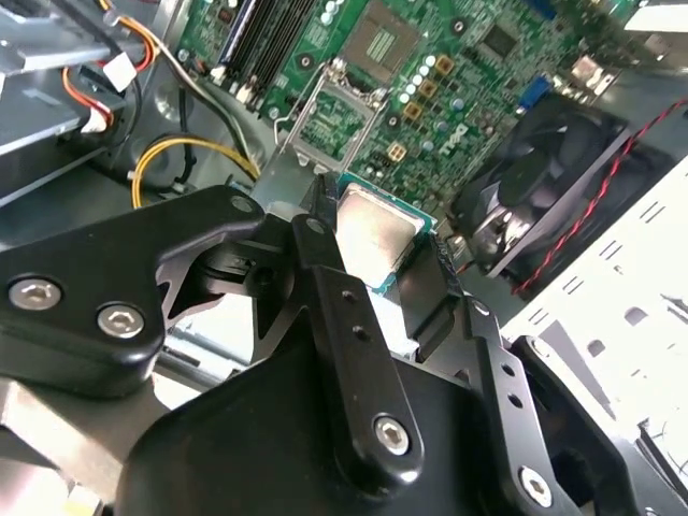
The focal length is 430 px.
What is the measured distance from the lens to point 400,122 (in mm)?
315

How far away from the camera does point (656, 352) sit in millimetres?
425

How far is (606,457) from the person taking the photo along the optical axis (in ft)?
0.287

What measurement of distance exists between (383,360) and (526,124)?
23.4 cm

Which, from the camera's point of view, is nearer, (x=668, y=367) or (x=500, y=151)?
(x=500, y=151)

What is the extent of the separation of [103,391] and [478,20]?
30.9 centimetres

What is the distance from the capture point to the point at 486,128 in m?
0.311

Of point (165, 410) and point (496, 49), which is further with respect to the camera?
point (496, 49)

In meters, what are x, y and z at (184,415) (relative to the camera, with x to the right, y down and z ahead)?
(-0.023, 0.023, 0.060)

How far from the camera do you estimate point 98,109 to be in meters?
0.261

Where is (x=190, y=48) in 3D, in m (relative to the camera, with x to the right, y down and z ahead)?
(-0.106, -0.144, 0.294)

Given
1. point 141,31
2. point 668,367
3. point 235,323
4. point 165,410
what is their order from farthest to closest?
point 668,367
point 141,31
point 235,323
point 165,410

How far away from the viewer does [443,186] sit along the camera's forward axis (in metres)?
0.339

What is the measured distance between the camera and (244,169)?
320 mm

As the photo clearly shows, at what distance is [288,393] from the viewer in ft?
0.228

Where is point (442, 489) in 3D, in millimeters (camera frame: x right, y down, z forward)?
(16, 37, 67)

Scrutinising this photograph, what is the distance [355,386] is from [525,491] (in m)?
0.031

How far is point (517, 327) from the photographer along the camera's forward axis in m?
0.209

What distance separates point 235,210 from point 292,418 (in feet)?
0.182

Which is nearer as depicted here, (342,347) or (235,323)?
(342,347)

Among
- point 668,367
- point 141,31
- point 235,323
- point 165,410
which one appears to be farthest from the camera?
point 668,367

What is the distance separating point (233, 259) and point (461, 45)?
258 mm

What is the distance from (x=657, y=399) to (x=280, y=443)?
56.1cm
